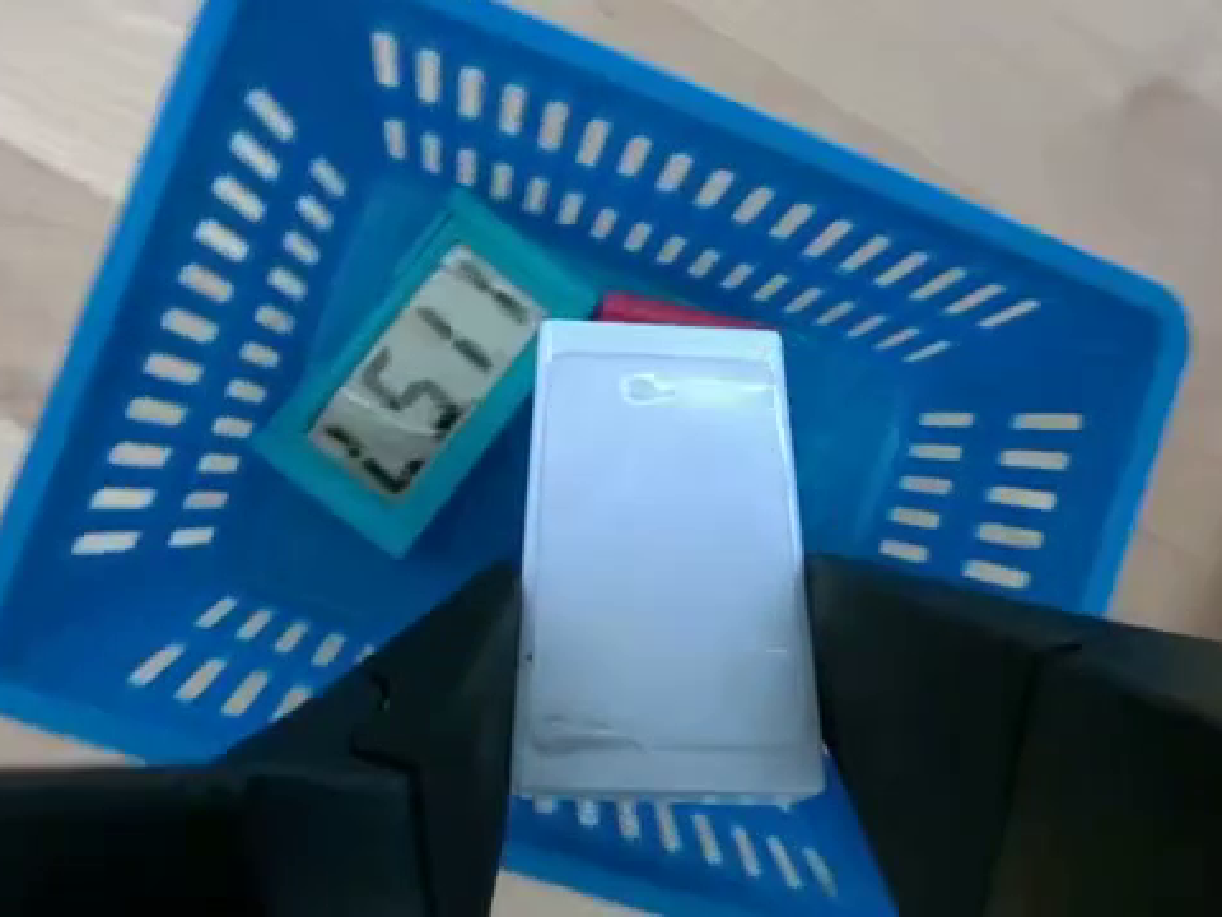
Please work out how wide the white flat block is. 34 mm
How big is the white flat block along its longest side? 61 mm
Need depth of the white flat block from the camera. 104 mm
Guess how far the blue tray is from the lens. 124 mm
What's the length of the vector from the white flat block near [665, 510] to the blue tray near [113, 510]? 84 mm
